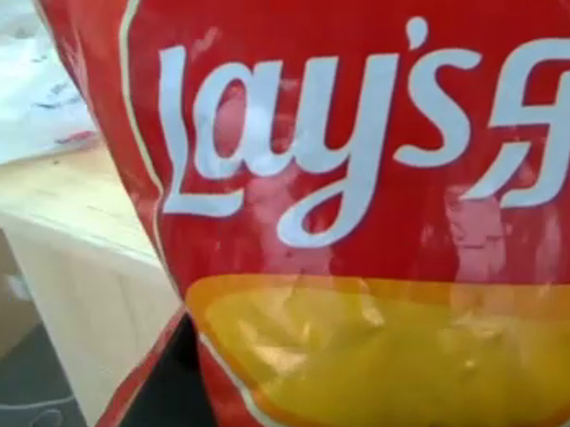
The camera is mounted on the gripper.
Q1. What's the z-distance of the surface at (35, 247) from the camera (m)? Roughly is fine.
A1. 0.34 m.

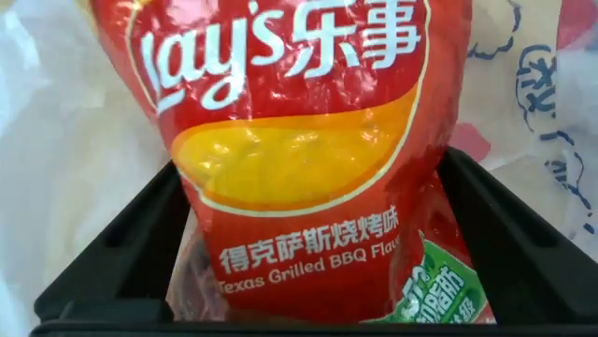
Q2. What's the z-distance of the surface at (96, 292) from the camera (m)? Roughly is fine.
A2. 0.06 m.

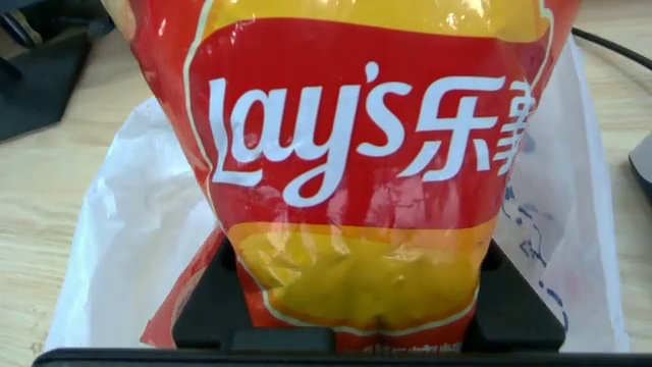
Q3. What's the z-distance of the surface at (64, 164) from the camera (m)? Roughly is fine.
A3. 0.35 m.

